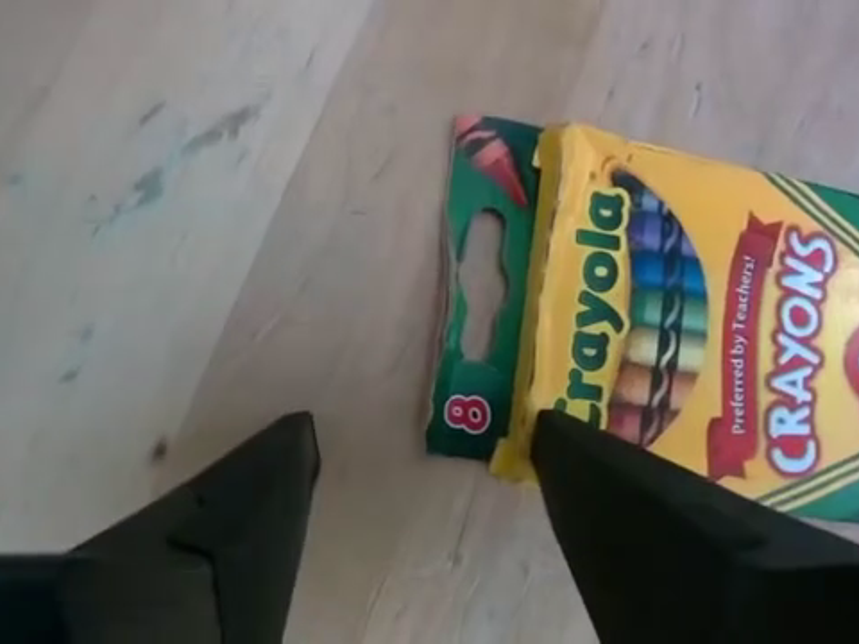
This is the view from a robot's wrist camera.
Pointing the fingers straight at the yellow-and-green crayon box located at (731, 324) calls for a shift of 6.3 cm right and 1.6 cm up.
The distance from the camera to the yellow-and-green crayon box is 11.7 cm.
